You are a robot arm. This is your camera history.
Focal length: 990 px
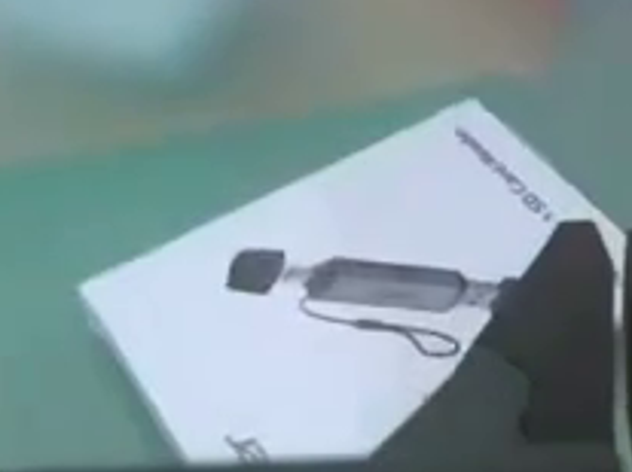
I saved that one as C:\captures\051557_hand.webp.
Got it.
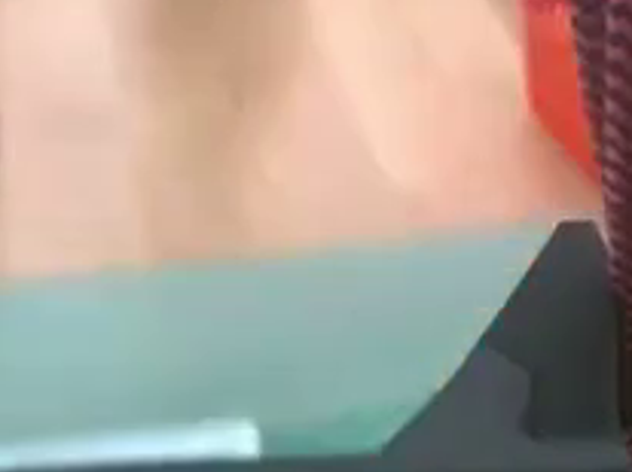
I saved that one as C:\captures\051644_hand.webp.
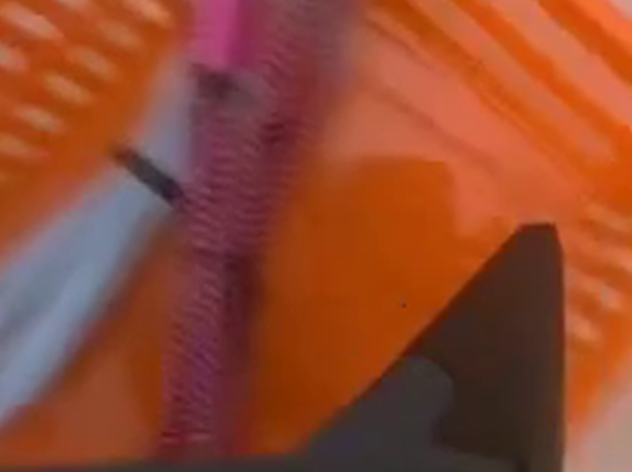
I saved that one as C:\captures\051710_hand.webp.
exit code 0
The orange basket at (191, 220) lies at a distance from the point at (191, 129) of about 1.7 centimeters.
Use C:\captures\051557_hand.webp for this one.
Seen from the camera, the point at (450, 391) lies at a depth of 7.0 centimeters.
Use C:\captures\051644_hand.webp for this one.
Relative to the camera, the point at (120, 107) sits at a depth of 45.5 centimeters.
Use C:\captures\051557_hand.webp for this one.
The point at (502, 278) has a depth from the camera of 24.9 centimeters.
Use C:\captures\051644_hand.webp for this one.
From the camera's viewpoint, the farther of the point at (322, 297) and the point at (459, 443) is the point at (322, 297).
